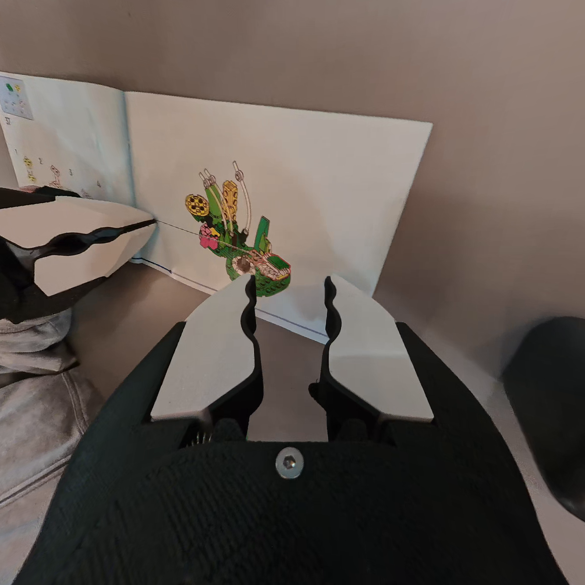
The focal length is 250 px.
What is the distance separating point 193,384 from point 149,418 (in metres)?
0.013

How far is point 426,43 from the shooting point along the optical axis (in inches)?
3.80

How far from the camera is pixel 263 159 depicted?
0.463ft

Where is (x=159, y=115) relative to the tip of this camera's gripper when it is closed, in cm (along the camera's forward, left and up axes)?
(1.8, 8.7, 10.9)

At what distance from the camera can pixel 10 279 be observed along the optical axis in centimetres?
16.9

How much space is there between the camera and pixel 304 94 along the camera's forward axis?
121 mm

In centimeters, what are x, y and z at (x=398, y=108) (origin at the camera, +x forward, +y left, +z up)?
(10.7, -4.6, 8.0)

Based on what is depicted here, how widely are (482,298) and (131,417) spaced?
0.144 m

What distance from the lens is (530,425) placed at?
0.298 ft

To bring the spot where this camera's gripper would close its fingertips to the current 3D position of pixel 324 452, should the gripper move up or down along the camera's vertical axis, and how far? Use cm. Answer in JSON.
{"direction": "down", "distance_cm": 4.2}

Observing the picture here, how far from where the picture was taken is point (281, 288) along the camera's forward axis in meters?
0.165

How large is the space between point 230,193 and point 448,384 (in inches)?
5.98

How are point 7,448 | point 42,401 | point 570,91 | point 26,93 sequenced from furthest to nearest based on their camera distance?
point 42,401
point 7,448
point 26,93
point 570,91

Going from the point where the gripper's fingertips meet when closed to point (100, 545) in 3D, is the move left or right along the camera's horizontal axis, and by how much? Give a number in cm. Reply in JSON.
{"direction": "left", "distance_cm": 3.1}

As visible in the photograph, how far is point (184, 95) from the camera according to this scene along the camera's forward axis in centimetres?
15.0

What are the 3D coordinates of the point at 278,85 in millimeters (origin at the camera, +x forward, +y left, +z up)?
(125, 7, 105)

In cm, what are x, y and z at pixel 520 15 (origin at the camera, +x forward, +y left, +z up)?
(8.4, -7.8, 9.5)

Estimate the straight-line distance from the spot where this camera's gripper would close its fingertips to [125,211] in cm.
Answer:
13.8

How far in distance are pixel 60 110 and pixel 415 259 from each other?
0.285 m

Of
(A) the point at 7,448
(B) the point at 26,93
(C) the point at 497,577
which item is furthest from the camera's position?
(A) the point at 7,448

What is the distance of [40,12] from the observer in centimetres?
17.8

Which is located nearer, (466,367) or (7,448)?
(466,367)

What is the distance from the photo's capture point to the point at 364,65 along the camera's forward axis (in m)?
0.107

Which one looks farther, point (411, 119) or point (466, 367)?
point (466, 367)

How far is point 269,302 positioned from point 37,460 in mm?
426

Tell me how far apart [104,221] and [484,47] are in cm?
22.4

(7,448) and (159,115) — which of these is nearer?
(159,115)
